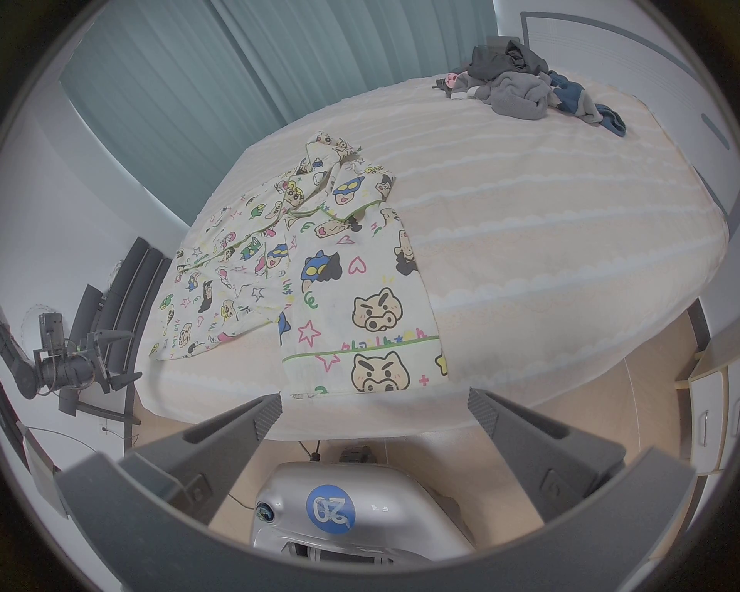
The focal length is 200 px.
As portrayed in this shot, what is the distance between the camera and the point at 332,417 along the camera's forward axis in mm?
182

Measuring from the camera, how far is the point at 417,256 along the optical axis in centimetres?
20.7

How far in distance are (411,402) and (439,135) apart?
46.0 cm

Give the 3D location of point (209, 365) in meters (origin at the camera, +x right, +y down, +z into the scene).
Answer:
(-0.234, 0.101, 0.234)

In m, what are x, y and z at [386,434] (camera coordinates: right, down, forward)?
(0.017, 0.141, 0.180)

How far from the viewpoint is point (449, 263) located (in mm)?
192

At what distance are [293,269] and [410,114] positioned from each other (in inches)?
21.82

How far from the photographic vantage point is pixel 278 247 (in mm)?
289

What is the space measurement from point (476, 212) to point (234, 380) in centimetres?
36.4

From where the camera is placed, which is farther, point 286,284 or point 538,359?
point 286,284

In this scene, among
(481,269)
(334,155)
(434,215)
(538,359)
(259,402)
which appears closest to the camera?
(259,402)

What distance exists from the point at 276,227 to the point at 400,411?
33.1 centimetres

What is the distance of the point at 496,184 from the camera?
0.222 m

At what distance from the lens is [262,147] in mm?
806

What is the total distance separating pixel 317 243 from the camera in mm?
242

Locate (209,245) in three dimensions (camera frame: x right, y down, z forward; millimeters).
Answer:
(-417, -133, 424)

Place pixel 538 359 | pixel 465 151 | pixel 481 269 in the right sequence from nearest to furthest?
pixel 538 359
pixel 481 269
pixel 465 151

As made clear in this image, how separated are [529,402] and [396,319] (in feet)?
0.484

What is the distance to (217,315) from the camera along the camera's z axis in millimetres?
263

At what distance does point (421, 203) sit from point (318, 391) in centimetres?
25.4

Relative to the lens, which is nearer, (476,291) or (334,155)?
(476,291)

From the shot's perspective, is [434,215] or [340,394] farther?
[434,215]

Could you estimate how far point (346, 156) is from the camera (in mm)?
342
